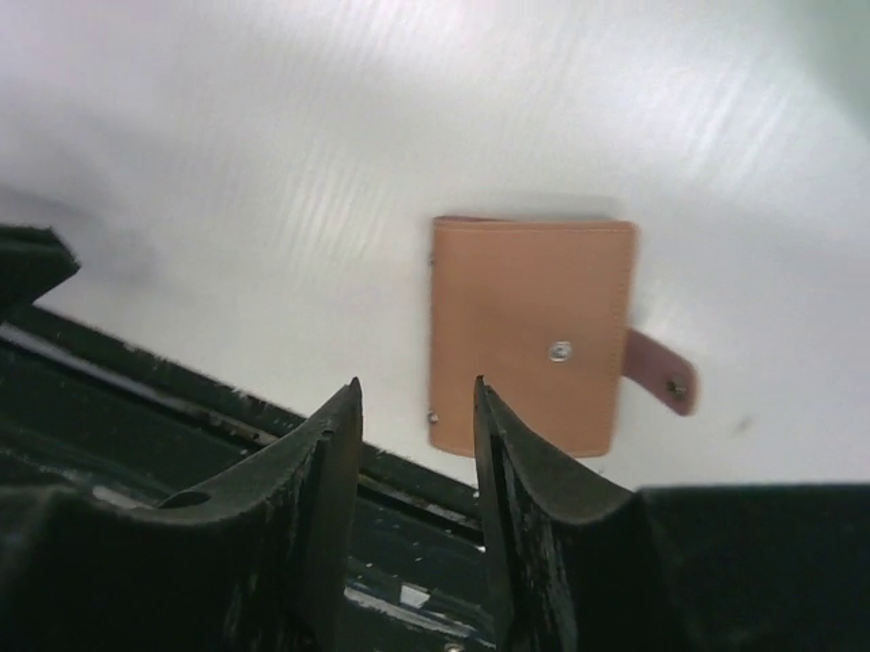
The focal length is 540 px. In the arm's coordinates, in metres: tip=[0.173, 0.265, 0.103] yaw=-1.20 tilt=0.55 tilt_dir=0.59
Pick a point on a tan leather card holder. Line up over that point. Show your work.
Tan leather card holder: at (530, 295)
Where the gripper would land: (447, 318)
Error right in the image ≈ 0.033 m
Error up in the image ≈ 0.011 m
Image right, in the arm's axes = (cos(yaw), sin(yaw)) = (cos(-1.20), sin(-1.20)) = (0.362, -0.932)
Image up, in the arm's axes = (-sin(yaw), cos(yaw)) = (0.932, 0.362)
Move = error right × image right + error up × image up = 0.033 × (0.362, -0.932) + 0.011 × (0.932, 0.362) = (0.022, -0.027) m
Goal = tip + move = (0.173, 0.265) + (0.022, -0.027) = (0.195, 0.238) m
Distance to move = √(0.022² + (-0.027)²) = 0.035 m
Lined up to begin with (within 0.02 m)? 0.035 ≥ 0.02, so no
